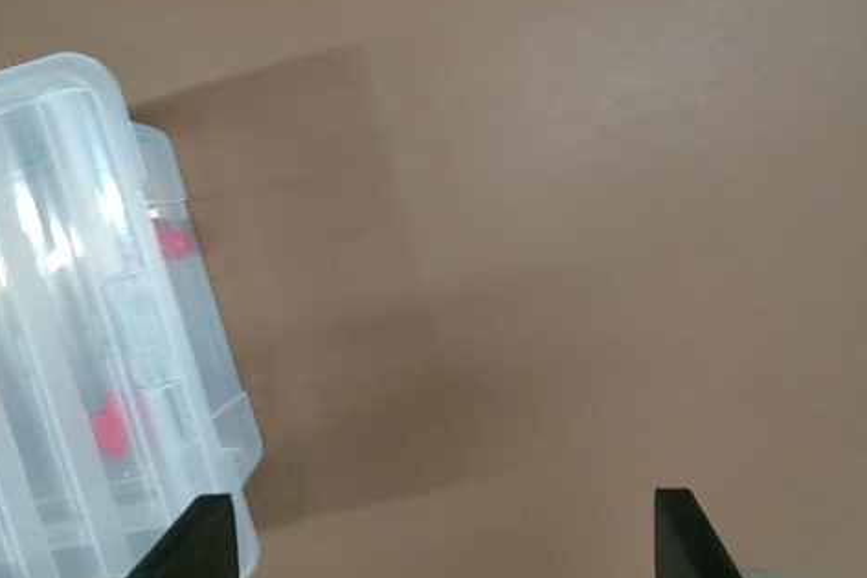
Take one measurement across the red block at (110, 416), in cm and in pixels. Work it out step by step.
Actual span ≈ 4.5 cm
Opposite edges: (108, 395), (114, 457)
Apparent span = √((114 − 108)² + (457 − 395)²) = 62 px
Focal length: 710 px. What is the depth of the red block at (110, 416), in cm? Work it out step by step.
Distance from the camera = focal length × actual span ÷ apparent span = 710 × 4.5 ÷ 62 = 51.5 cm
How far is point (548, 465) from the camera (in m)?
0.658
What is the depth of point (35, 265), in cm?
49.0
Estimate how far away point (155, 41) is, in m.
0.642
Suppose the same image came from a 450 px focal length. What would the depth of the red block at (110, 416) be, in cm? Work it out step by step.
Distance from the camera = focal length × actual span ÷ apparent span = 450 × 4.5 ÷ 62 = 32.7 cm
